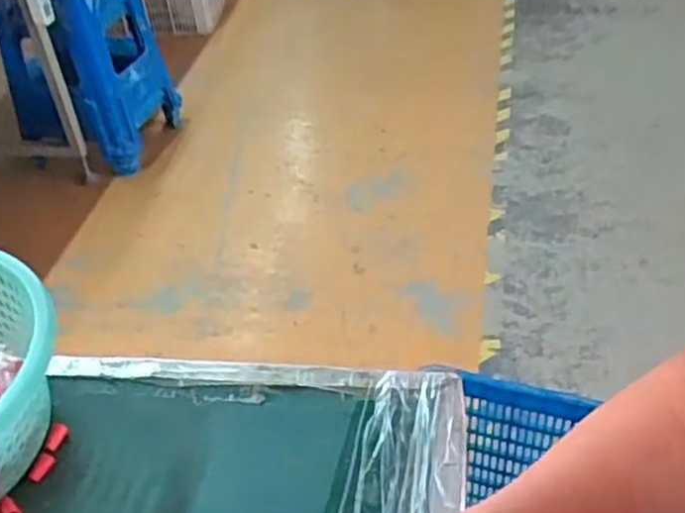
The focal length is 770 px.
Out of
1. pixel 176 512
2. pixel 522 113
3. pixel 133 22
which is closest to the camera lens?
pixel 176 512

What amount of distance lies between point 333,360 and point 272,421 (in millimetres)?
1236

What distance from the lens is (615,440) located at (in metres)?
0.366

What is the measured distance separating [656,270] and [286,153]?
1.156m

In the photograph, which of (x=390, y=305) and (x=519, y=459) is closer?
(x=519, y=459)

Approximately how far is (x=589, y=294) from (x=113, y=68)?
1.525 meters

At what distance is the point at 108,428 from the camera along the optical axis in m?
0.618

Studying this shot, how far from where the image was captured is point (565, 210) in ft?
7.194

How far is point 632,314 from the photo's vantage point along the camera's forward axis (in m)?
1.845

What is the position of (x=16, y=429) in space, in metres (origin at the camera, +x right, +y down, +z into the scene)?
(-0.237, 0.127, 0.553)

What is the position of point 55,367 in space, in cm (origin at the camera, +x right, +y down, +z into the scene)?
(-25.4, 10.0, 68.0)

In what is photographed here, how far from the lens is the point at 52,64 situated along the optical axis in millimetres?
2340

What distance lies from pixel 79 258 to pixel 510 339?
3.667 ft

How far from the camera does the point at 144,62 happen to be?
8.190 ft

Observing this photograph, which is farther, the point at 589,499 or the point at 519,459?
the point at 519,459

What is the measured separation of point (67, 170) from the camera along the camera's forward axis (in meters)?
2.529

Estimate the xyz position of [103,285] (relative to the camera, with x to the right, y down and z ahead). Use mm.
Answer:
(-604, 83, 1983)

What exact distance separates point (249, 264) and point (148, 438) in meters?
1.454

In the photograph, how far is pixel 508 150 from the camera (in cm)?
246.2

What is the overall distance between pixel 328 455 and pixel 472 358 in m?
1.325

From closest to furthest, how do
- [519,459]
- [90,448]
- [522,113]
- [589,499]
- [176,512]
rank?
[589,499]
[176,512]
[90,448]
[519,459]
[522,113]

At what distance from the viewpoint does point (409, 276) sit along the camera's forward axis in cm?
200.9

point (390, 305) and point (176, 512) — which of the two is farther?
point (390, 305)
